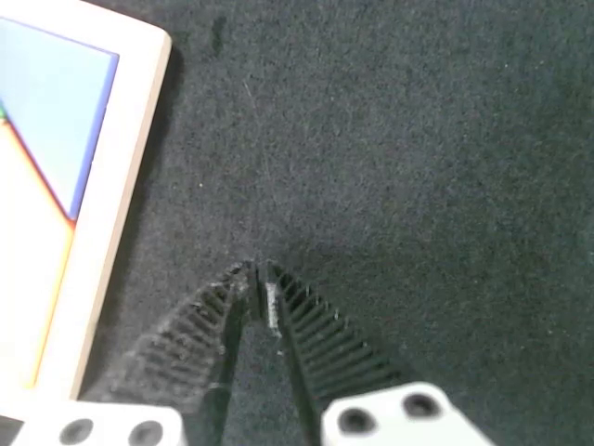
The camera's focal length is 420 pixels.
Relative to the camera, point (40, 184) sits at a depth of one hundred twenty-eight millimetres.
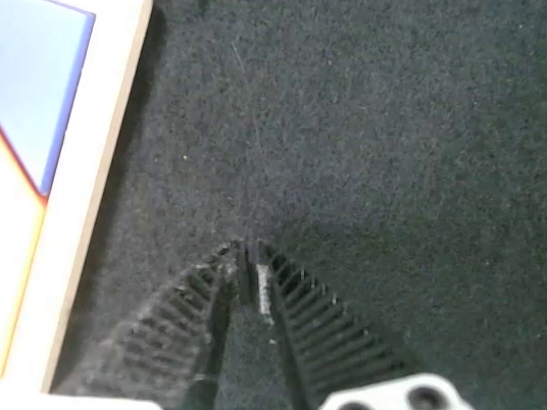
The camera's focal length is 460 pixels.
Relative to the camera, point (402, 274) sits at a depth of one hundred forty-one millimetres.
